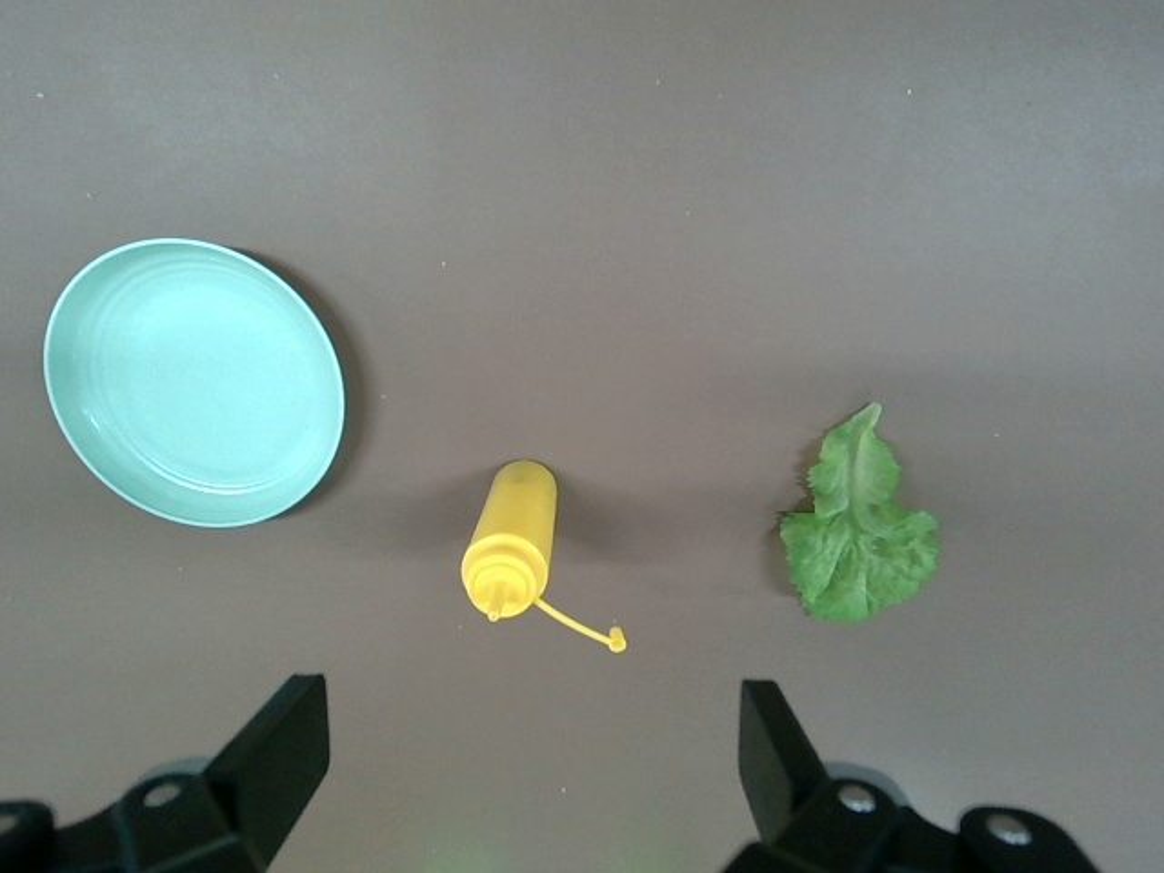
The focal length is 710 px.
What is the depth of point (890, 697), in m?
0.577
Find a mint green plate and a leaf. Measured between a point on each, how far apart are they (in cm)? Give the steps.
Mint green plate: at (195, 382), depth ≈ 48.7 cm
Leaf: at (862, 553), depth ≈ 52.5 cm
Gap across the image ≈ 49.5 cm
Depth gap = 52.5 − 48.7 = 3.8 cm
Distance = √(gap across the image² + depth gap²) = √(49.5² + 3.8²) = 49.6 cm
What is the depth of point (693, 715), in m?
0.580
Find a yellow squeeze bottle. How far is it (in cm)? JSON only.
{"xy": [506, 559], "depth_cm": 37.3}
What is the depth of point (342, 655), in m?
0.559
